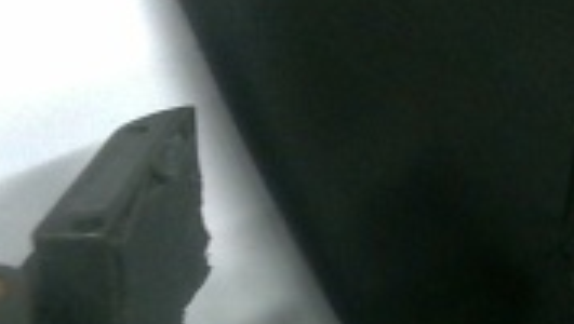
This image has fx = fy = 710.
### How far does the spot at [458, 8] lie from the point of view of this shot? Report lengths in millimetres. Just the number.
170

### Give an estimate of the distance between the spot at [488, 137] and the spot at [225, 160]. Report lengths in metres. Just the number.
0.063

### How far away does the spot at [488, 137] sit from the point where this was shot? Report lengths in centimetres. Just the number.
15.9

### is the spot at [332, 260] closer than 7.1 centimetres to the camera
no

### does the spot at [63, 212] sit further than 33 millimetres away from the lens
yes

